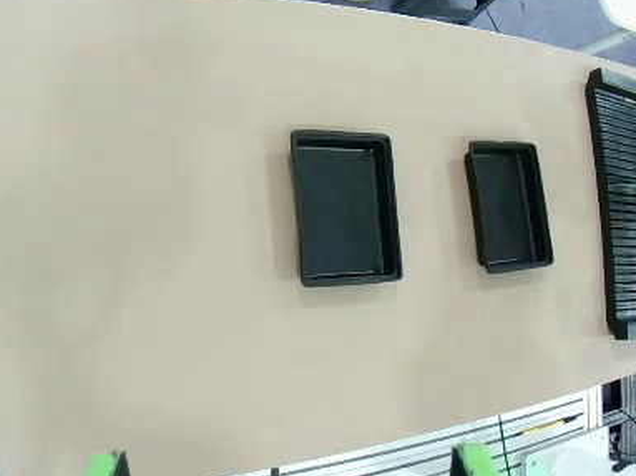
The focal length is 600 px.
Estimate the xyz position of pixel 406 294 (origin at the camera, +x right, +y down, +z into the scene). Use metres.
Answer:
(0.117, 0.074, 0.783)

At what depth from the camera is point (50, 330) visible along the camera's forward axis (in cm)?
58.9

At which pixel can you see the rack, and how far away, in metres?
(635,226), 0.987 metres

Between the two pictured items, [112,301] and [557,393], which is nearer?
[112,301]

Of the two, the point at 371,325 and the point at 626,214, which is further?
the point at 626,214

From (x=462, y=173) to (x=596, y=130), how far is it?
1.093 feet

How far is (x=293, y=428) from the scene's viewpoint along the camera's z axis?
0.693 metres

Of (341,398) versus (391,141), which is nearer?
(341,398)

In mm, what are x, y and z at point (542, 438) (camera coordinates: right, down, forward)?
(426, 371, 1030)

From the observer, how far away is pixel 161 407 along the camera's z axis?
63.0 cm

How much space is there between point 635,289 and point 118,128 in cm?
87.9

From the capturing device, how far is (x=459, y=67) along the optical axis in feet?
2.863

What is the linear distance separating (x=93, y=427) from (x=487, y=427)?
0.665 metres

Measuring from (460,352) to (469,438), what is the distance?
9.36 inches

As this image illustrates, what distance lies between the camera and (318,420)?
2.321 ft

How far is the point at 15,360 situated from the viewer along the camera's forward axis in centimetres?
56.9

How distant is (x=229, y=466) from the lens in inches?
25.72

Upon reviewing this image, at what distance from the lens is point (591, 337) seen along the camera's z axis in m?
0.936
